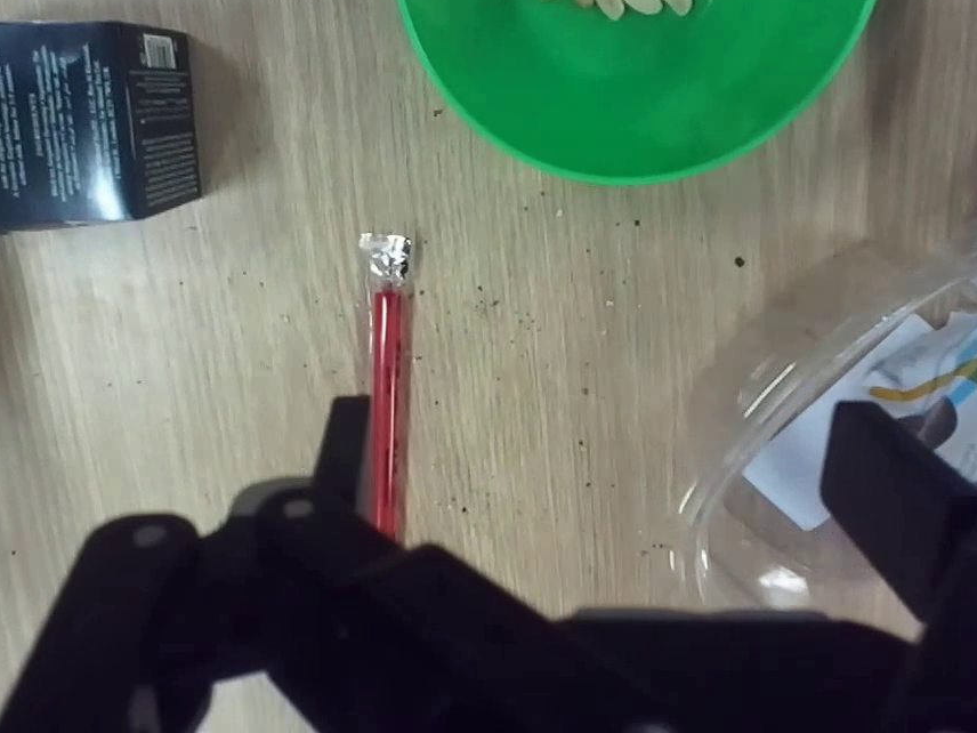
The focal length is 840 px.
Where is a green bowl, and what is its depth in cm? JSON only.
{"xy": [629, 101], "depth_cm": 32.0}
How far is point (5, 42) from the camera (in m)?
0.28
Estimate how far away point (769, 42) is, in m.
0.30
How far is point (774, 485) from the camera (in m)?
0.38
